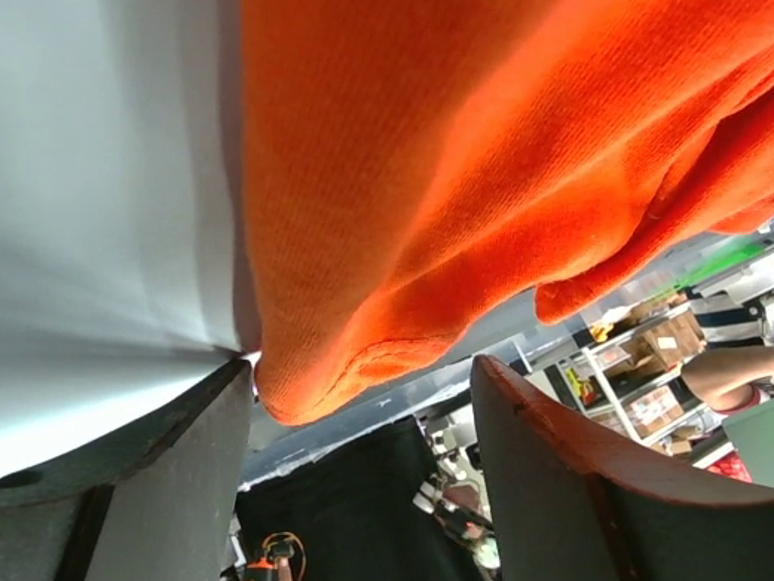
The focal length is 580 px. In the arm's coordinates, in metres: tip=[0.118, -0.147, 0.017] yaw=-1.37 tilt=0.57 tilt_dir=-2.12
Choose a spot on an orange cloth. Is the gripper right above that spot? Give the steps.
Orange cloth: at (489, 119)
Spot straight below the gripper: (357, 367)
Gap right in the picture ≈ 0.021 m
Gap up in the picture ≈ 0.089 m
Picture right, in the arm's axes = (cos(yaw), sin(yaw)) = (cos(-1.37), sin(-1.37)) = (0.199, -0.980)
Picture up, in the arm's axes = (-sin(yaw), cos(yaw)) = (0.980, 0.199)
Move = gap right × picture right + gap up × picture up = 0.021 × (0.199, -0.980) + 0.089 × (0.980, 0.199) = (0.091, -0.003) m
New position = tip + move = (0.118, -0.147) + (0.091, -0.003) = (0.209, -0.150) m
Distance to move = √(0.091² + (-0.003)²) = 0.091 m
Lined up (within 0.02 m)? 0.091 ≥ 0.02, so no
